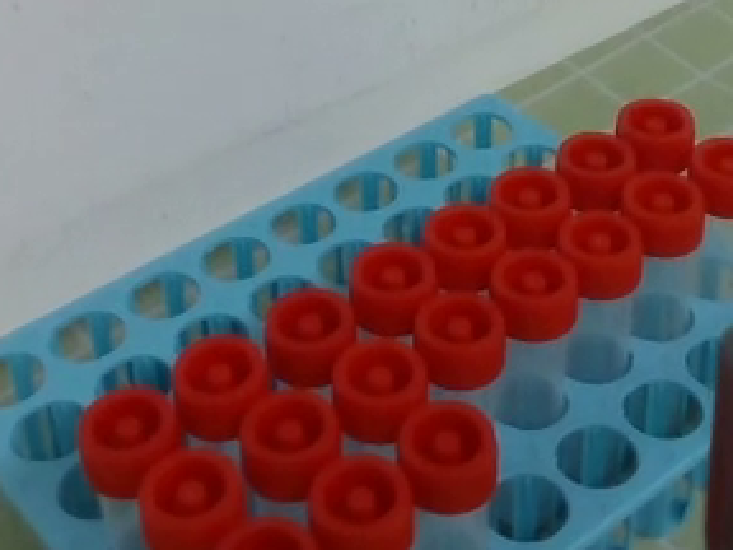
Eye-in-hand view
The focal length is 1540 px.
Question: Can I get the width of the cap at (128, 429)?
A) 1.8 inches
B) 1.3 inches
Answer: B) 1.3 inches

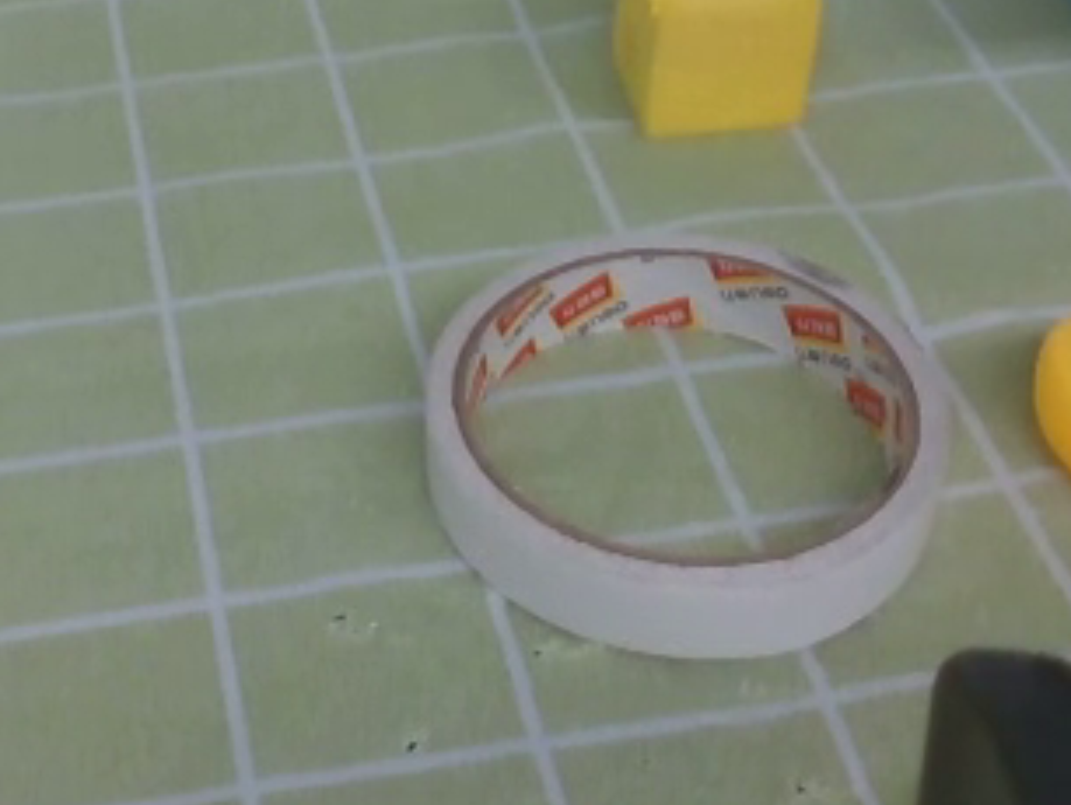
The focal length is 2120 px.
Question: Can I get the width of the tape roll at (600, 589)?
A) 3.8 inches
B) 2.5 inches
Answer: A) 3.8 inches

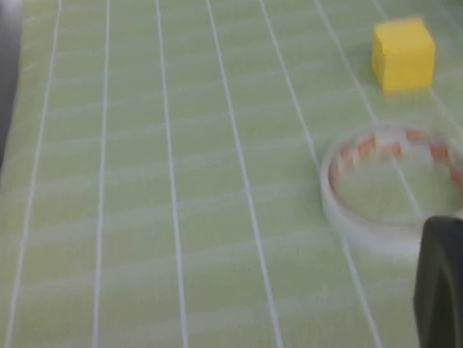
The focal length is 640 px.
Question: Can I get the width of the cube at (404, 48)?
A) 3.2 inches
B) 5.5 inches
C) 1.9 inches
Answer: C) 1.9 inches

